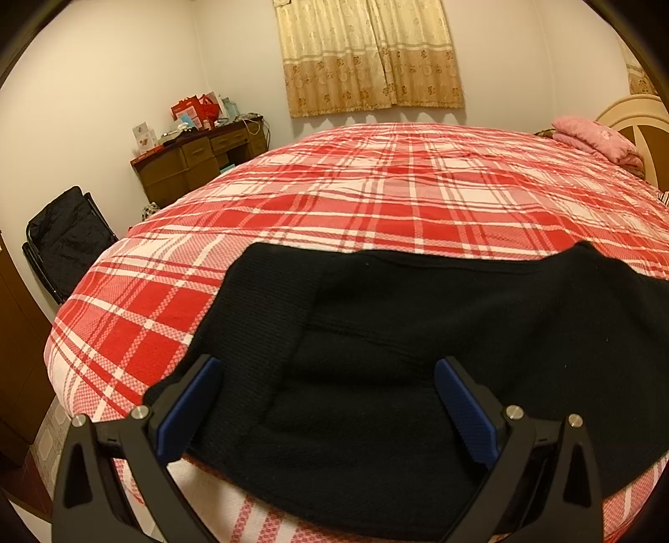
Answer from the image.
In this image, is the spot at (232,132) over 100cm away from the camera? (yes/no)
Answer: yes
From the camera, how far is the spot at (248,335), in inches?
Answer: 4.4in
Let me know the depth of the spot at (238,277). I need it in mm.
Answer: 129mm
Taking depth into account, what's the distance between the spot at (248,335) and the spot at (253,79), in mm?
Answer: 2662mm
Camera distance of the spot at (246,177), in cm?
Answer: 37.5cm
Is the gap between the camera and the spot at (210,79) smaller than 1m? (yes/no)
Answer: no
